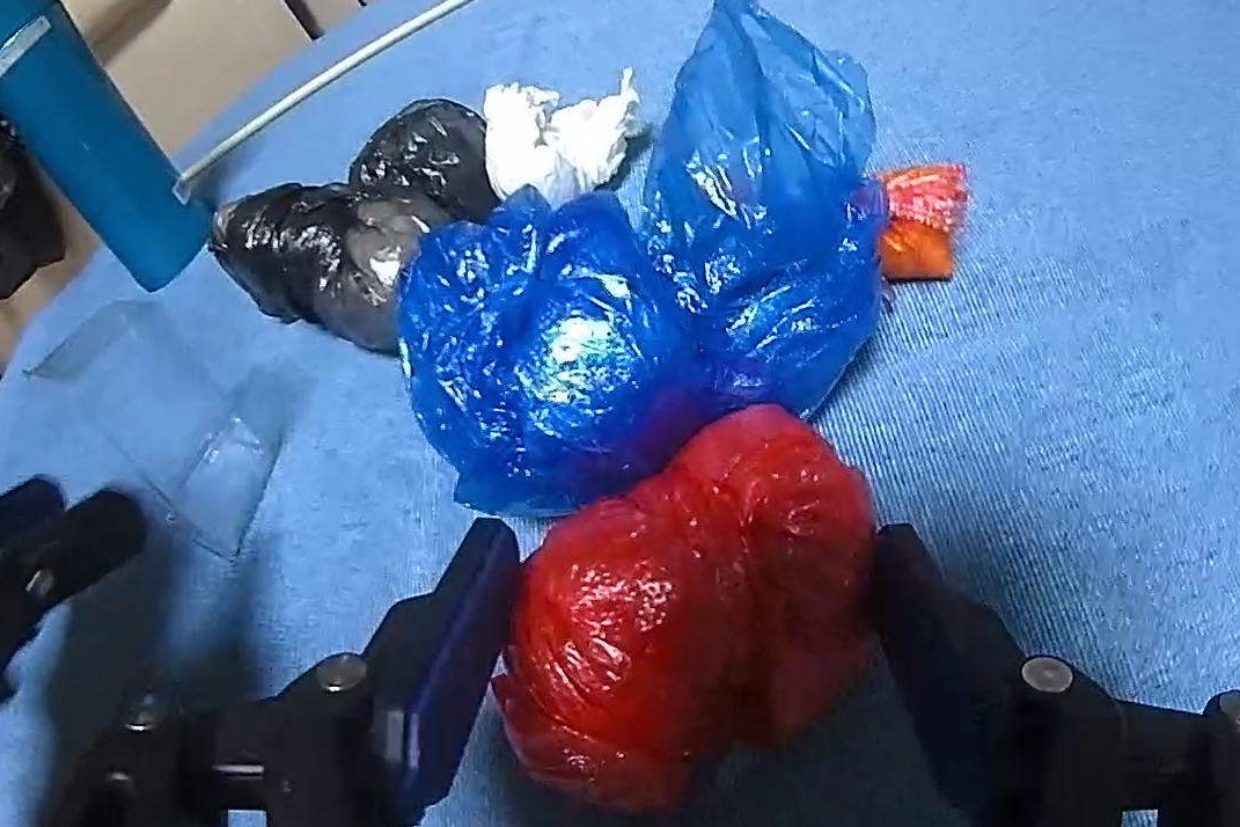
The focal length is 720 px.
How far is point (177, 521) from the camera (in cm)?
20.8
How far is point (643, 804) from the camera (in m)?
0.097
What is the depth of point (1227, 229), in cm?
16.4
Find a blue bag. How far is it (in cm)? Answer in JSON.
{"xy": [566, 346], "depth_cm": 12.6}
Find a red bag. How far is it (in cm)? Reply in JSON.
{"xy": [688, 619], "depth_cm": 9.8}
